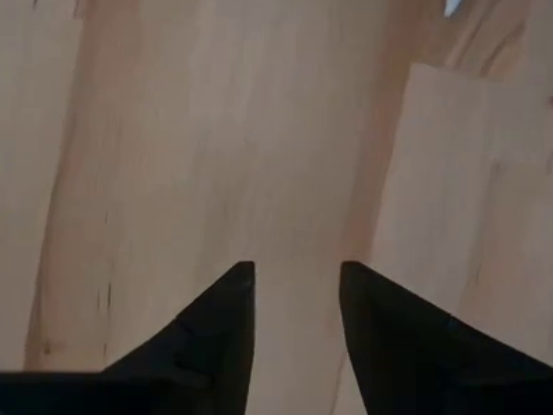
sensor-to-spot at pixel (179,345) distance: 6.4 cm
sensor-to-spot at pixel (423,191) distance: 19.9 cm
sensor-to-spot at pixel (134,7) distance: 18.3 cm
